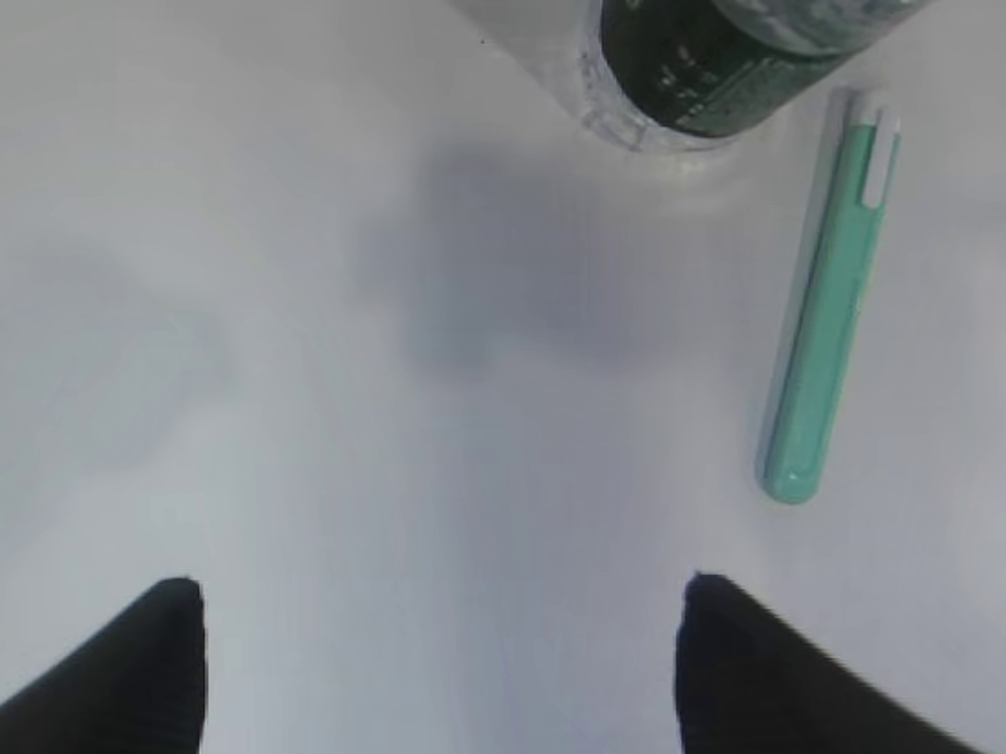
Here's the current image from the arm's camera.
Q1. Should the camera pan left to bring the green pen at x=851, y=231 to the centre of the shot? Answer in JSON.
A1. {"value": "no"}

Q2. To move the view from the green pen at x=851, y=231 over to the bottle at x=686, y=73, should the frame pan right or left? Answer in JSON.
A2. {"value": "left"}

